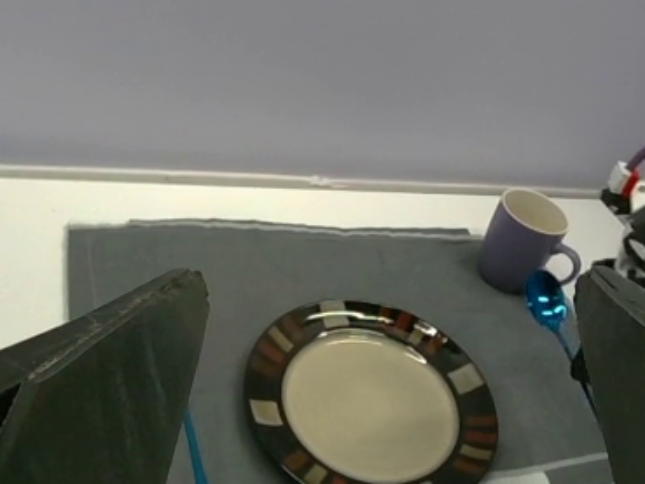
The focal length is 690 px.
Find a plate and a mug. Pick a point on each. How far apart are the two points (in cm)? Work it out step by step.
Plate: pixel (367, 404), depth ≈ 59.1 cm
Mug: pixel (527, 229), depth ≈ 74.4 cm
Gap in the image plane ≈ 21.8 cm
Depth gap = 74.4 − 59.1 = 15.3 cm
Distance = √(gap in the image plane² + depth gap²) = √(21.8² + 15.3²) = 26.6 cm
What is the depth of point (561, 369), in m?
0.716
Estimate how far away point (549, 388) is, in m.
0.689
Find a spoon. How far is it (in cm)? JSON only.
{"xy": [546, 299], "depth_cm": 62.5}
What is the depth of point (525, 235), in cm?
75.0
